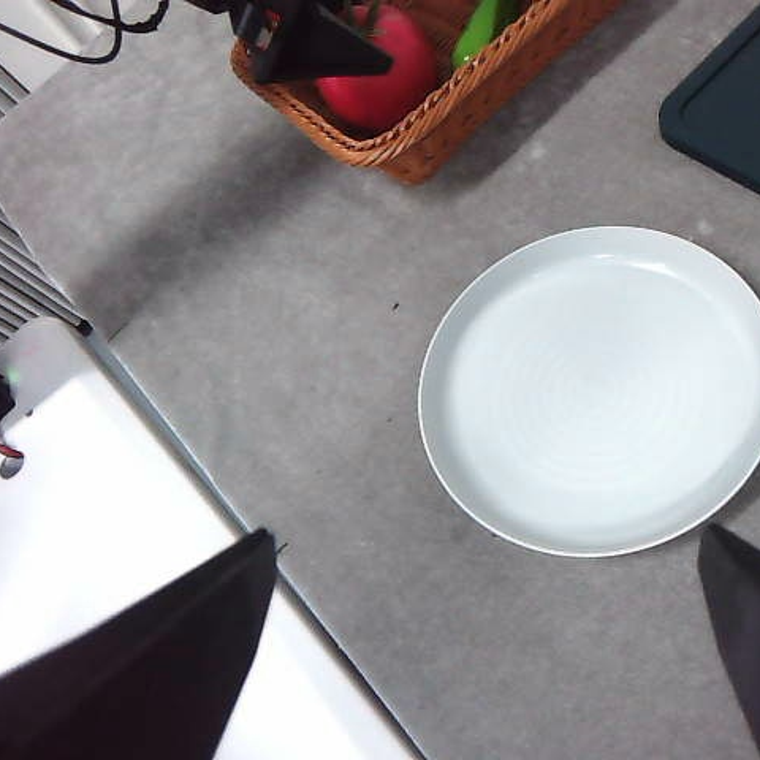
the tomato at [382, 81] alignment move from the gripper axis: 7 cm to the left, then 8 cm up
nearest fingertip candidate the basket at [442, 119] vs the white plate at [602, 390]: the white plate
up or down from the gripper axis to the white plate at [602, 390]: down
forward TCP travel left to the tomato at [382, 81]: 38 cm
